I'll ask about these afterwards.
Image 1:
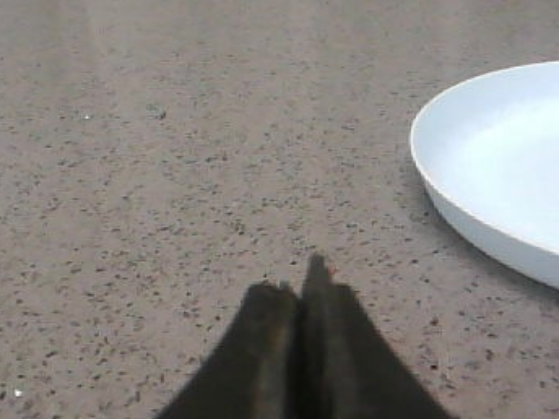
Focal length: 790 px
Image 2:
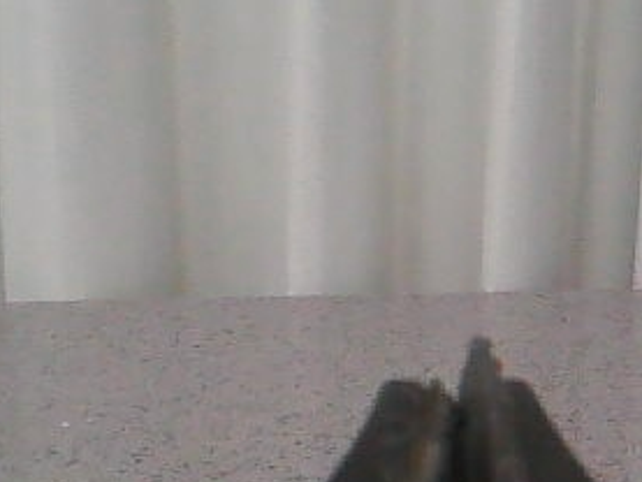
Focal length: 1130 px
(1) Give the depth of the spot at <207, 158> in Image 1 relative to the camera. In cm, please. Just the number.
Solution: 35.1
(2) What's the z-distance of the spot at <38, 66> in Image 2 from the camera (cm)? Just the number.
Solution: 72.8
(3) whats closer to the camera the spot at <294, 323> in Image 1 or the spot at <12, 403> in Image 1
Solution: spot at <294, 323> in Image 1
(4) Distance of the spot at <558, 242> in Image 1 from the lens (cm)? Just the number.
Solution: 27.4
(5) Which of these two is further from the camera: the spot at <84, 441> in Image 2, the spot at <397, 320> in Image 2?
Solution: spot at <397, 320> in Image 2
